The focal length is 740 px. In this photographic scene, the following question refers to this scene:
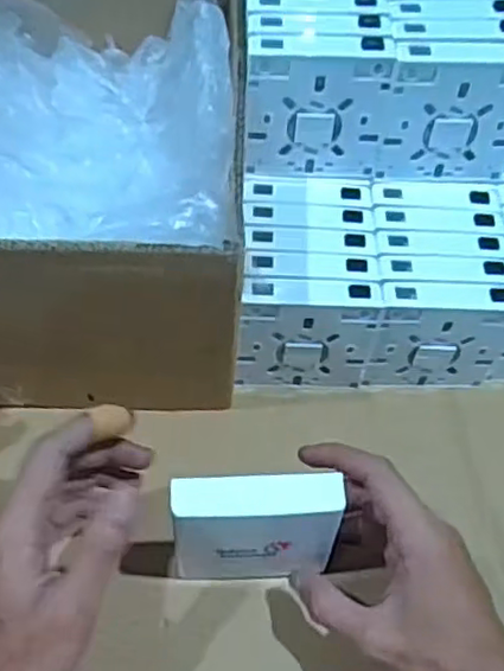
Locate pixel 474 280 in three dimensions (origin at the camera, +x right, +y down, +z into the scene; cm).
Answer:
(13.6, -3.2, 45.9)

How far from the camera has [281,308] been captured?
444 mm

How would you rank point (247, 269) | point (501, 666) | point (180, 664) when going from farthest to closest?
point (247, 269), point (180, 664), point (501, 666)

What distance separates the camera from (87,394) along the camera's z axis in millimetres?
472

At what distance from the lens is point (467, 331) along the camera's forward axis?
0.463 meters

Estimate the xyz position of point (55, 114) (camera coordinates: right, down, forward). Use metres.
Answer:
(-0.149, -0.165, 0.576)

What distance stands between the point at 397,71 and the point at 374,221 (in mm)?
88

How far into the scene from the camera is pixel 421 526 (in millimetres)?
355

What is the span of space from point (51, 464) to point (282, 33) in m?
0.279

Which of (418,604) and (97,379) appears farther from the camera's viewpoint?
(97,379)

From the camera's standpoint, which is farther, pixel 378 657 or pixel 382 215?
pixel 382 215

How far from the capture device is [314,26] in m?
0.453

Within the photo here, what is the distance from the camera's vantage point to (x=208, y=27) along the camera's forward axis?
46.7cm

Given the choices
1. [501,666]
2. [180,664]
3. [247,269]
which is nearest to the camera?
[501,666]

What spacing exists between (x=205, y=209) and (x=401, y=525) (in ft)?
0.653

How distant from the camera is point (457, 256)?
0.470m

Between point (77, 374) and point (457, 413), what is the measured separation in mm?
254

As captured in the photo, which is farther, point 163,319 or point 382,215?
point 382,215

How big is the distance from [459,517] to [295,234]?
0.671 feet

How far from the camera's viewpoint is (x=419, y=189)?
505 millimetres

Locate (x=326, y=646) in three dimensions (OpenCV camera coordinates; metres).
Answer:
(0.041, 0.172, 0.392)

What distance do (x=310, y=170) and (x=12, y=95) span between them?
0.229 meters

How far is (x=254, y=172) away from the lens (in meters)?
0.499
